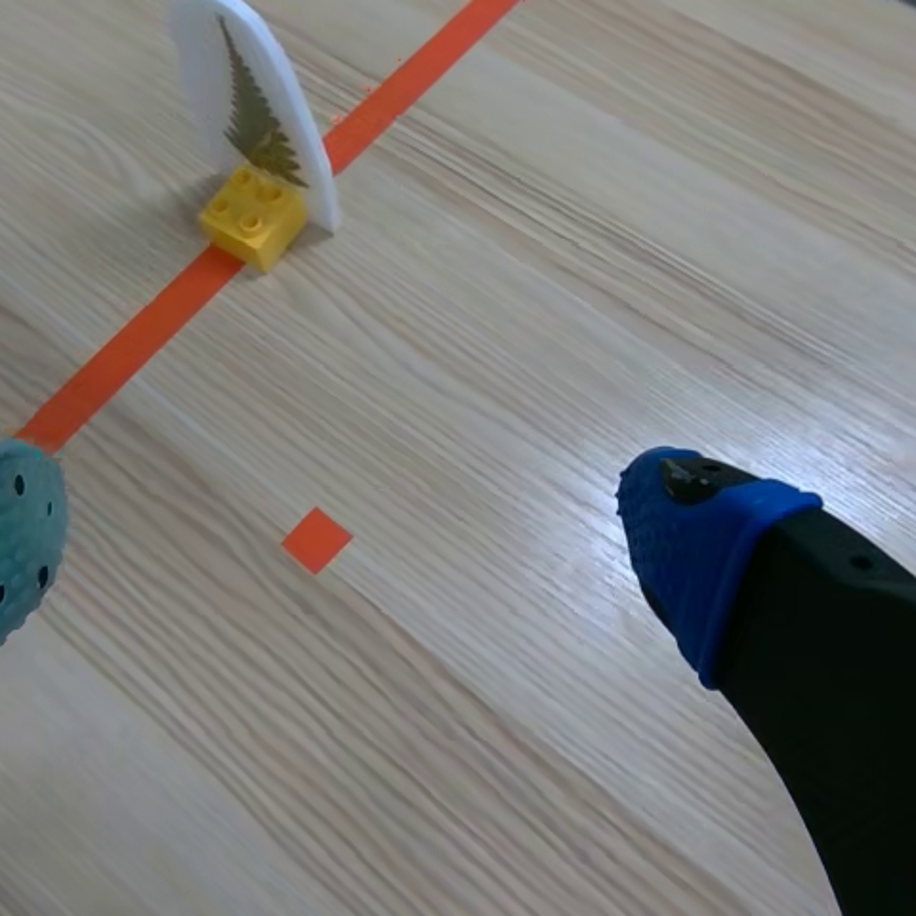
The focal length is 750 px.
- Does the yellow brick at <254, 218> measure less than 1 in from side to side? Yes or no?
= No
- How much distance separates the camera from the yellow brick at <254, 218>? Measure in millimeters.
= 308
